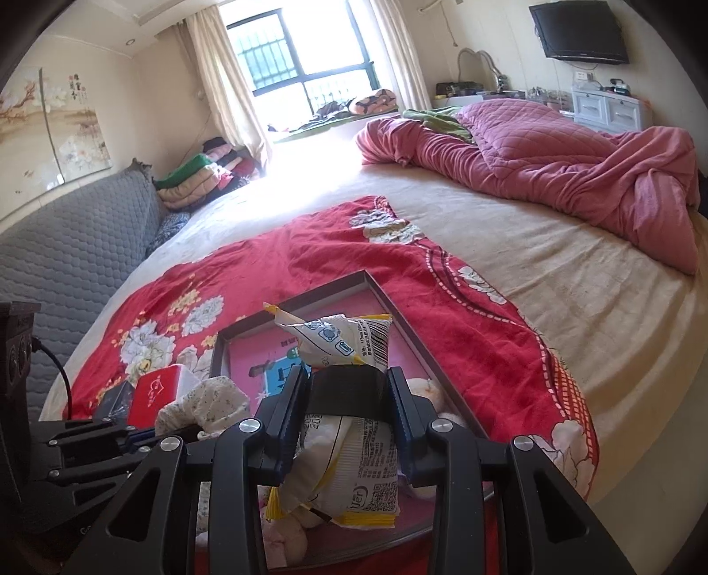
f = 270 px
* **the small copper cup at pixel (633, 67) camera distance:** No small copper cup in this image
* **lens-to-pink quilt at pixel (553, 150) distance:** 42cm
